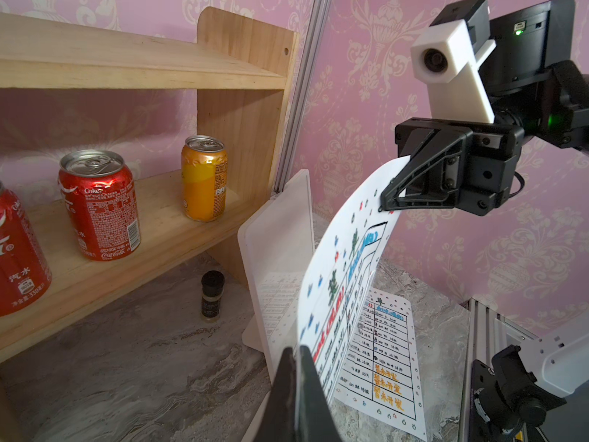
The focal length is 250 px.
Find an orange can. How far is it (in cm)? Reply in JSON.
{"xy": [204, 157], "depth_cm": 33.9}
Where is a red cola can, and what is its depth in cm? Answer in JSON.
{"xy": [97, 185], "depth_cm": 24.8}
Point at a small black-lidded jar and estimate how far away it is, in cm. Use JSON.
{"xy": [212, 280], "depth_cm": 45.6}
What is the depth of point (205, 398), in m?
0.404
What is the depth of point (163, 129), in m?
0.508
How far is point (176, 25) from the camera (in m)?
0.441
